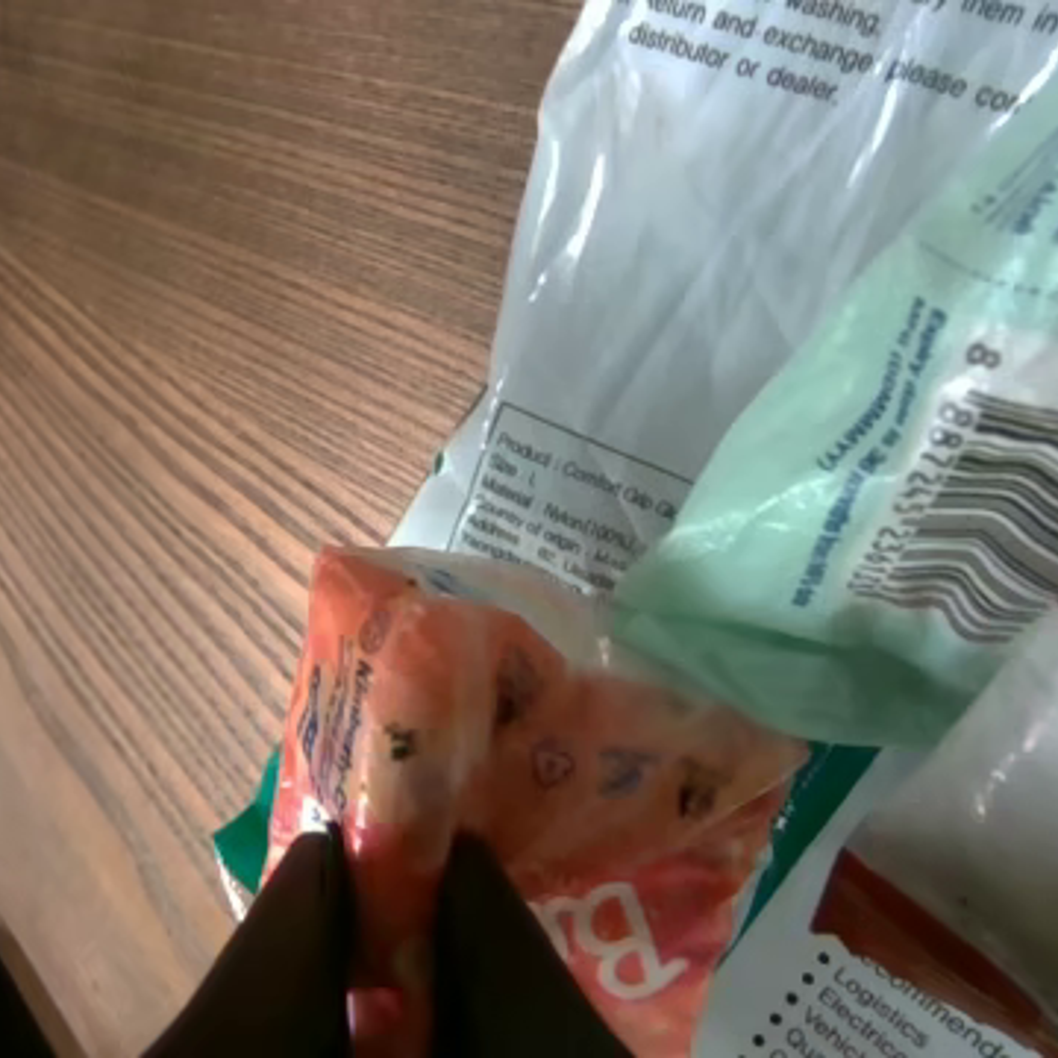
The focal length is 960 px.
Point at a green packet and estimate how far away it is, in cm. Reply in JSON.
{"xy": [927, 471], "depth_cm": 6.3}
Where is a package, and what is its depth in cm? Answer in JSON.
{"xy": [483, 724], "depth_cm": 8.4}
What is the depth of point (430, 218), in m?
0.15
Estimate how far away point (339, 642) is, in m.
0.10
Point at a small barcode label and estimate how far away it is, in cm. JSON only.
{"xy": [1038, 474], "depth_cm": 5.9}
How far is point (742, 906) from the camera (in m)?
0.09
